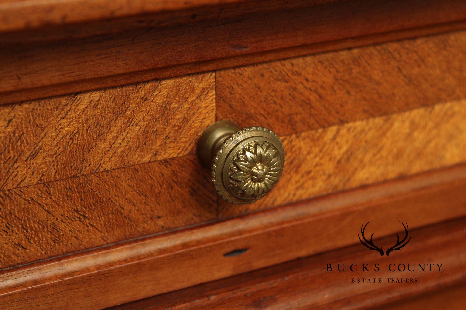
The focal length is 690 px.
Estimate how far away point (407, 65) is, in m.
0.242
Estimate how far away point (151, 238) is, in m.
0.228
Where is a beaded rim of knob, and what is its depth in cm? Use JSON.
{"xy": [258, 176], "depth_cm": 20.8}
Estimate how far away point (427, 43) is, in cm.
24.2
